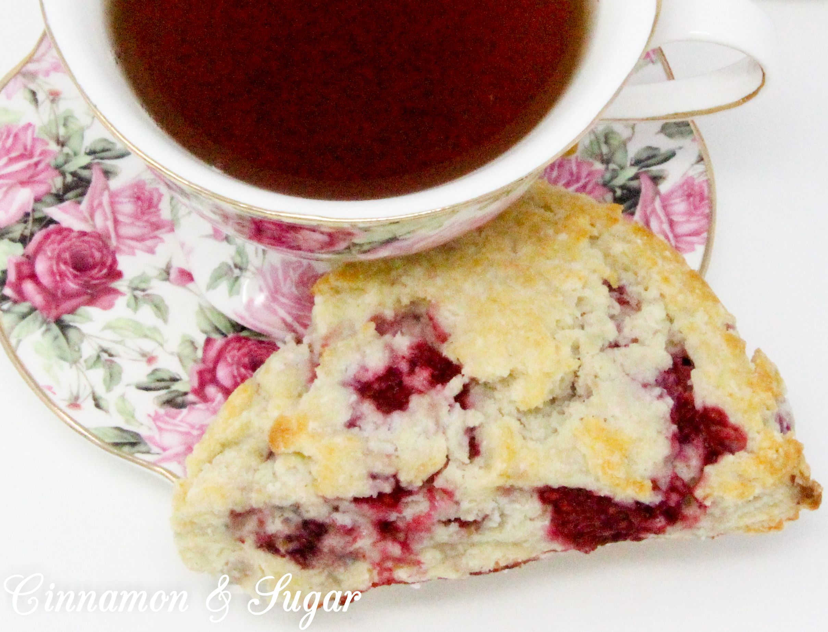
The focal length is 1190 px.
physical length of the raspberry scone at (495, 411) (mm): 96
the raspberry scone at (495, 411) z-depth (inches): 7
